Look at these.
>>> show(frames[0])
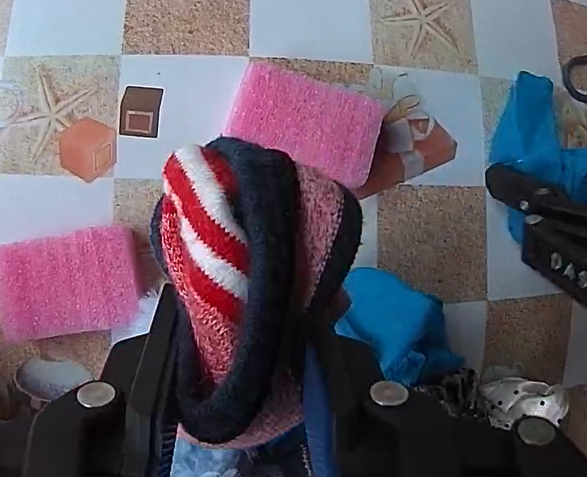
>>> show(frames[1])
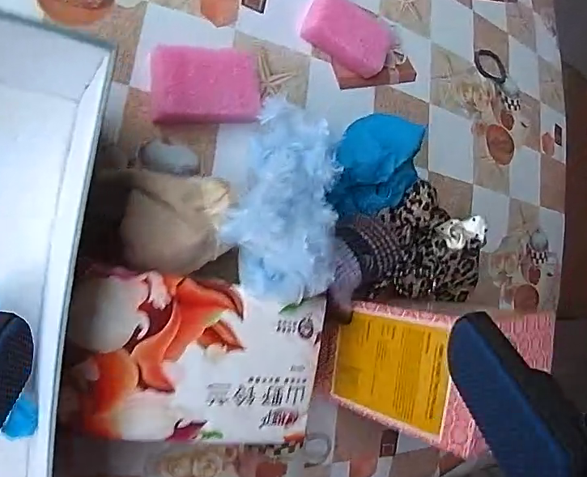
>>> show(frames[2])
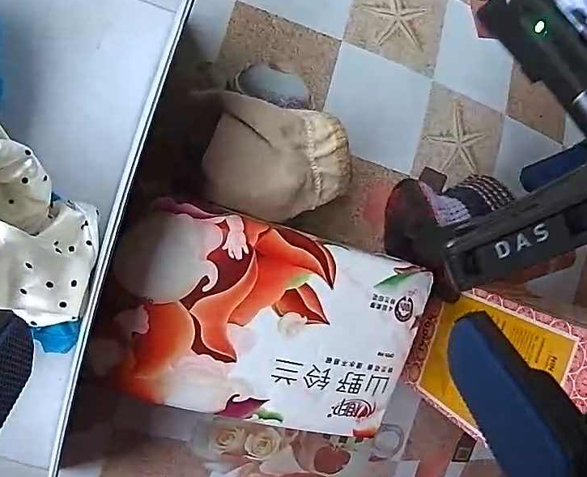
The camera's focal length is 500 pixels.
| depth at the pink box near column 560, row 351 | 20.3 cm. |
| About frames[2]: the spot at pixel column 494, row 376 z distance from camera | 9.4 cm. |
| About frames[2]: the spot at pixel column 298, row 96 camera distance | 26.7 cm. |
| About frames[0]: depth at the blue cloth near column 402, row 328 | 19.7 cm. |
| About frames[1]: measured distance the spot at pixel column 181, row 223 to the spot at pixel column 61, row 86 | 10.3 cm. |
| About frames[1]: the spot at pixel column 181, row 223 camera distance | 25.6 cm. |
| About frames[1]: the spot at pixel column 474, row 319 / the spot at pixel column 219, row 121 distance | 24.1 cm. |
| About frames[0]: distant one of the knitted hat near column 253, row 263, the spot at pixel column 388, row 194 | The spot at pixel column 388, row 194. |
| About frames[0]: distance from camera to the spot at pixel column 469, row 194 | 25.8 cm. |
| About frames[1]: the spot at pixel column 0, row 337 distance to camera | 9.4 cm. |
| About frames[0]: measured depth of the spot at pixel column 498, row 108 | 26.2 cm. |
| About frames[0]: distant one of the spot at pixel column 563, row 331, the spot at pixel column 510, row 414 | The spot at pixel column 563, row 331. |
